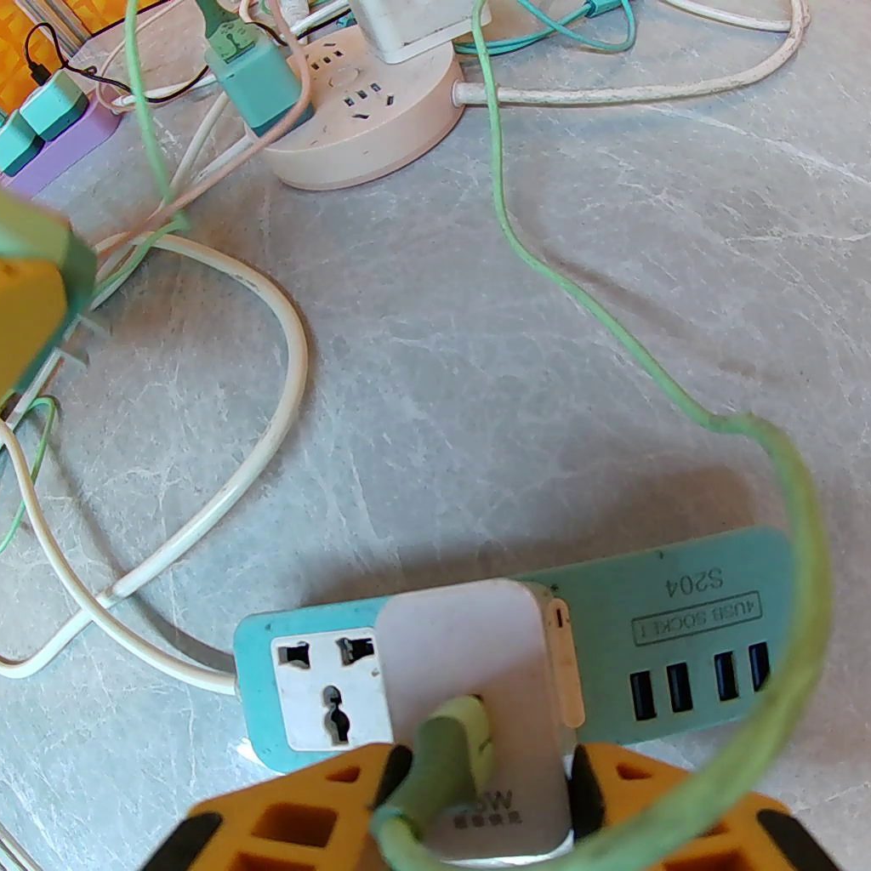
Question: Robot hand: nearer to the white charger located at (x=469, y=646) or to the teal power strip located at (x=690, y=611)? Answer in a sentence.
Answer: Closer one's the white charger.

